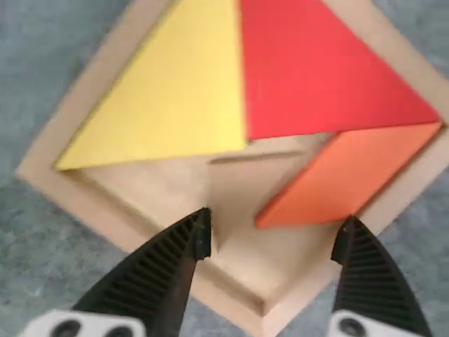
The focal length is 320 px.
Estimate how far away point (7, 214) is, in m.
0.130
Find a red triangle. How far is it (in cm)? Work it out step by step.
Pixel: (316, 80)
Edge pixels: (337, 17), (343, 130)
Span in pixels = sqrt((343 - 337)^2 + (130 - 17)^2) = 113 px
Physical span: about 3.8 cm
Depth = focal length * physical span / span in pixels = 320 * 3.8 / 113 = 10.8 cm
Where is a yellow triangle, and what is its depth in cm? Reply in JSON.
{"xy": [173, 104], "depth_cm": 11.5}
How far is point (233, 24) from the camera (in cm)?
11.0
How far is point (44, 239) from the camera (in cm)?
13.3
